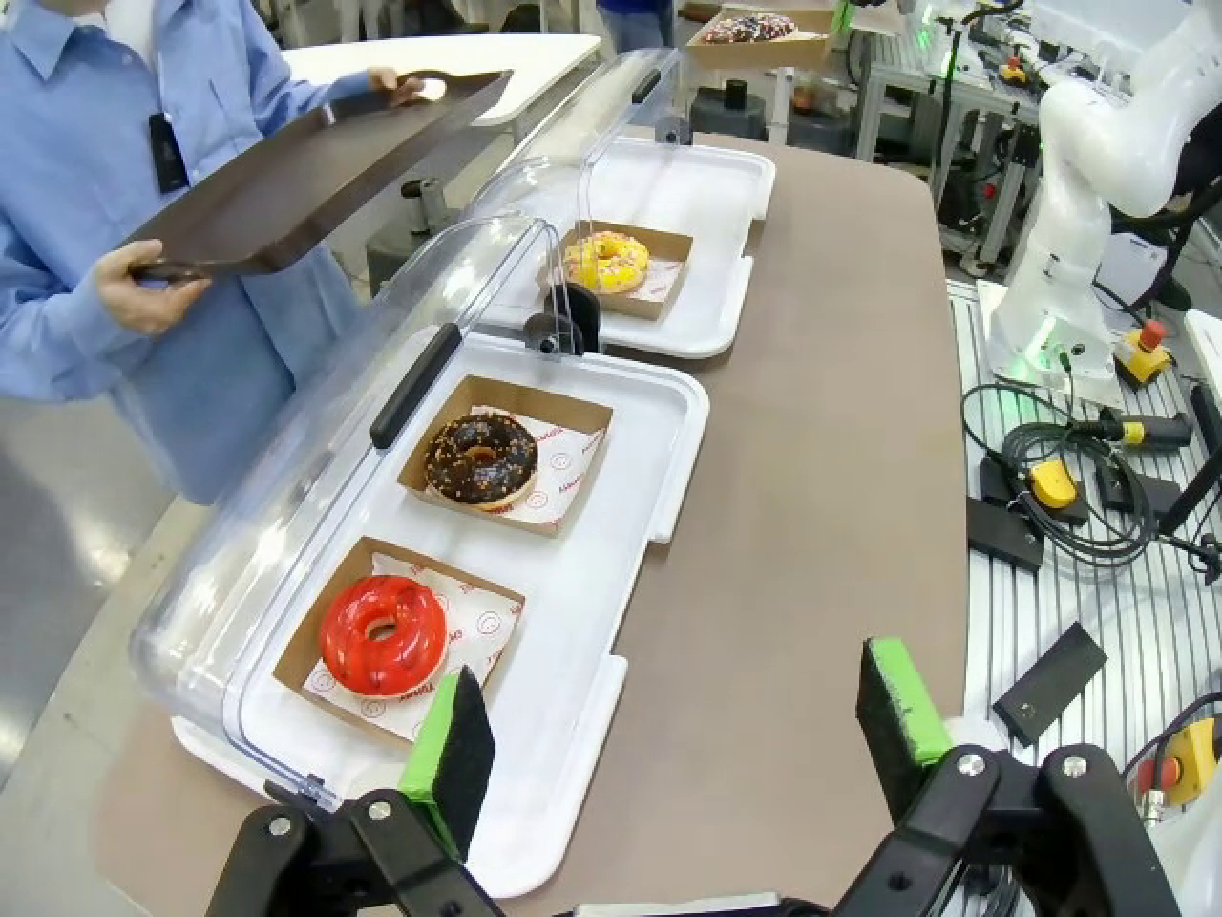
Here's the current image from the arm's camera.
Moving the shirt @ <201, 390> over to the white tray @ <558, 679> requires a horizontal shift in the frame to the right.
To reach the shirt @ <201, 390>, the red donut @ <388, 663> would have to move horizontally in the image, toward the left.
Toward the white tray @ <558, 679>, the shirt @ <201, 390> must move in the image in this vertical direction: down.
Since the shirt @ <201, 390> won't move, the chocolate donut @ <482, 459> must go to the left in the image to meet it.
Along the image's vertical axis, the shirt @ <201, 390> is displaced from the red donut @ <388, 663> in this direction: up.
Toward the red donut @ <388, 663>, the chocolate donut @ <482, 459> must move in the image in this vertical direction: down.
